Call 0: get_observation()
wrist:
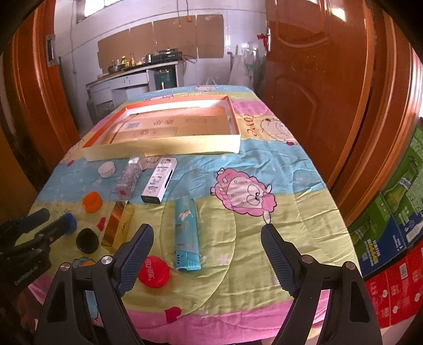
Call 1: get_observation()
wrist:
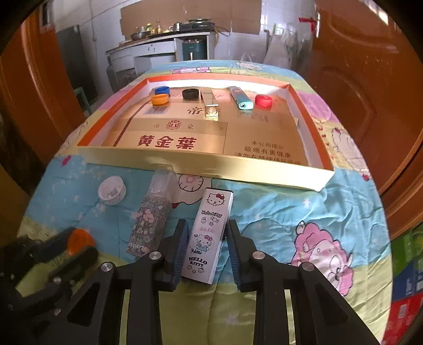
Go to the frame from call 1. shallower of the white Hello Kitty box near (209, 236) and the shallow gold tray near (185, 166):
The white Hello Kitty box.
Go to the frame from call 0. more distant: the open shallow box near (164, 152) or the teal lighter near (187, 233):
The open shallow box.
